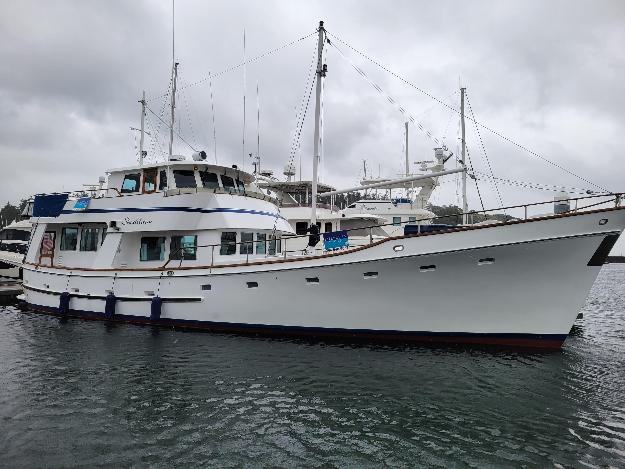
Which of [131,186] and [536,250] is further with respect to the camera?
[131,186]

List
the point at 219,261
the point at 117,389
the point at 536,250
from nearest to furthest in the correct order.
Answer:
the point at 117,389 < the point at 536,250 < the point at 219,261

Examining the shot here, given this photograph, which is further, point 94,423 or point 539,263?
point 539,263

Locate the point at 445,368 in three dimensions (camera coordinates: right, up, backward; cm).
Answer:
(256, -256, -715)

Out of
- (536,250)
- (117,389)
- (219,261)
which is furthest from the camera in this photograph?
(219,261)

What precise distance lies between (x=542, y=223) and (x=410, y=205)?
58.3 ft

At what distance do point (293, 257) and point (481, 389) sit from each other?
4702 millimetres

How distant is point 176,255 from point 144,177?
9.27 feet

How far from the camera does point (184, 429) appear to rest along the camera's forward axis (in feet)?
15.9

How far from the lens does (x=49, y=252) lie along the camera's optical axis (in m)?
13.5

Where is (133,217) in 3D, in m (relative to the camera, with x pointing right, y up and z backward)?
(-5.38, 0.52, -11.20)

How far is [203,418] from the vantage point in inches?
203

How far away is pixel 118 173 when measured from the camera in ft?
39.9

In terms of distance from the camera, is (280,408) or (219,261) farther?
(219,261)

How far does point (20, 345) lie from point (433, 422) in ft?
31.0

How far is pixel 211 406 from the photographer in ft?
18.1

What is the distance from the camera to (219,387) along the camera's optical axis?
6.27 metres

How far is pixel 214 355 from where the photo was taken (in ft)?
26.2

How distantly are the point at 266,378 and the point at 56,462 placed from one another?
3256 mm

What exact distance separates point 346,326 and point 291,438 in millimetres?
4242

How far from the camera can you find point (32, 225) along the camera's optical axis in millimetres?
14664

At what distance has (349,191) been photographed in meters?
10.4

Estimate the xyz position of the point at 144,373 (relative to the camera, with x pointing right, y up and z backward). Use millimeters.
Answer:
(-3132, -2591, -6945)
